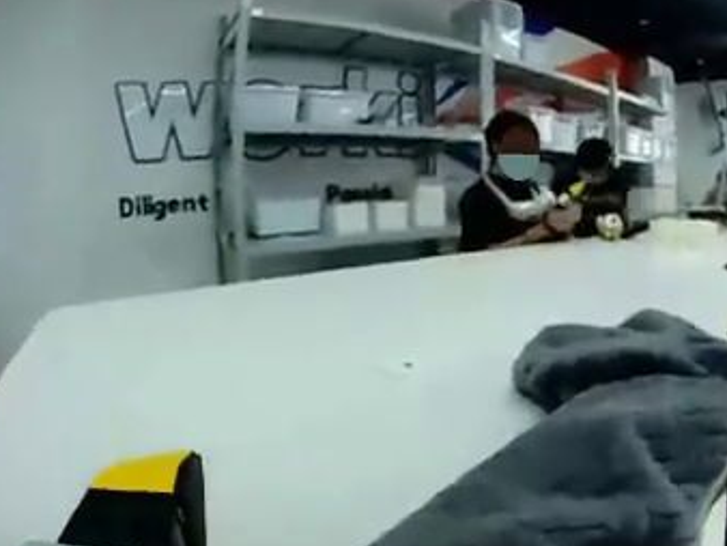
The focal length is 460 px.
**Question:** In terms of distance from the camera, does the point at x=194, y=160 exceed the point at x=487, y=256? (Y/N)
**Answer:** Y

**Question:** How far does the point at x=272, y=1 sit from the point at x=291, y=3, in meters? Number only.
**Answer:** 0.13

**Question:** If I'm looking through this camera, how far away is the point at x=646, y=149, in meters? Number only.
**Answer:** 3.57

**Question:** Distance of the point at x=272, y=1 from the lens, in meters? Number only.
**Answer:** 2.49

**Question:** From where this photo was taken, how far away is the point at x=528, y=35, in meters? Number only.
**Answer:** 2.83

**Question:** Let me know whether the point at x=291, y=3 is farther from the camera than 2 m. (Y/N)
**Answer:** Y

